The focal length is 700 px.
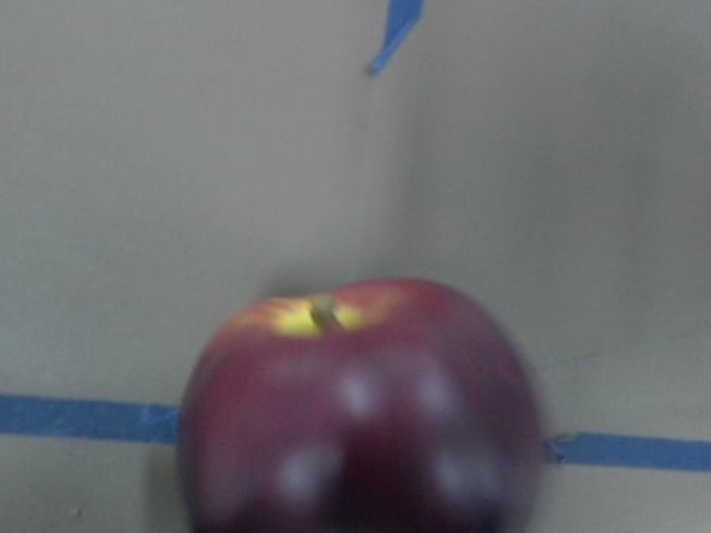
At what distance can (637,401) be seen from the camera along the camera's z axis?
0.706ft

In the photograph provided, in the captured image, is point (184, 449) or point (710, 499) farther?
point (710, 499)

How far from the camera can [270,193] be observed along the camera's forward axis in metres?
0.188

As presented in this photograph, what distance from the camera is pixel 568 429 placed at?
20.9cm

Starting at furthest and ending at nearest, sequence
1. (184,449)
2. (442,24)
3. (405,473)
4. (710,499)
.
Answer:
1. (710,499)
2. (442,24)
3. (184,449)
4. (405,473)

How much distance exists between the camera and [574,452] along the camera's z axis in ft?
0.686

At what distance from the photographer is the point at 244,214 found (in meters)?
0.186

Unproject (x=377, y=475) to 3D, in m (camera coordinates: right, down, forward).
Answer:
(0.005, 0.045, 0.148)

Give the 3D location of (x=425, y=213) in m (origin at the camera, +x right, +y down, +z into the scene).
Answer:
(0.020, -0.015, 0.199)

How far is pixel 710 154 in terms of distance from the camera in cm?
22.2

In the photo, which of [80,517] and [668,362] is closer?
[80,517]

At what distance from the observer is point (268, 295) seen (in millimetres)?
187

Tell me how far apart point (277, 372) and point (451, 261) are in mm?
66

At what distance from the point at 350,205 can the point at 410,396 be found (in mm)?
58

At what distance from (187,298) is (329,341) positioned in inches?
1.59

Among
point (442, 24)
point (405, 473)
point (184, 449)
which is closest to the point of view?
point (405, 473)

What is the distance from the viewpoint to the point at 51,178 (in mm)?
174

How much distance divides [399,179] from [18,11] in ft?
0.346

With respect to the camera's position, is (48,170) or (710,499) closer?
(48,170)

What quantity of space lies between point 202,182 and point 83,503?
3.48 inches

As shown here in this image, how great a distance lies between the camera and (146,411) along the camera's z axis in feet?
0.587

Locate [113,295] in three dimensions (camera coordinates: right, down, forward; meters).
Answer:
(-0.062, 0.008, 0.177)

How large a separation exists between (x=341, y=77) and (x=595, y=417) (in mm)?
125
